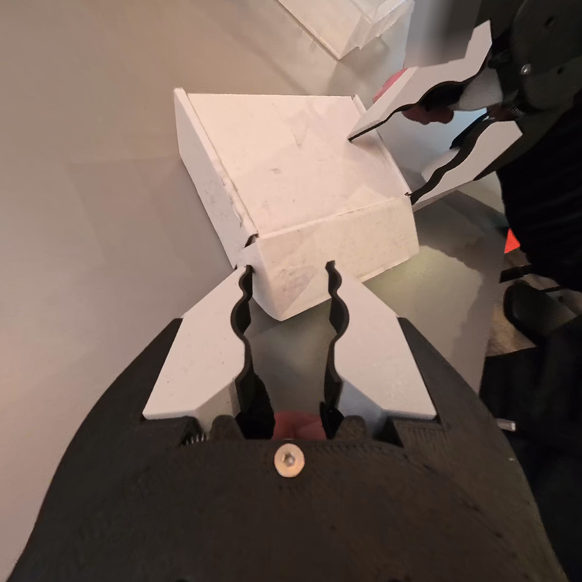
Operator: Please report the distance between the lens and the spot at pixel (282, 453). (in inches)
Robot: 2 inches
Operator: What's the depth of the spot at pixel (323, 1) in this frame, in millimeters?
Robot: 287 millimeters
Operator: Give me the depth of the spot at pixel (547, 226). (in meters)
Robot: 0.30 meters
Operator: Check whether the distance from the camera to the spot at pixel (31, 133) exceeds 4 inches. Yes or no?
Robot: yes
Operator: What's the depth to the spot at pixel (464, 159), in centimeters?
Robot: 19 centimeters
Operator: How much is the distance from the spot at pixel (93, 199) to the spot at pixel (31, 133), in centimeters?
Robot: 6 centimeters
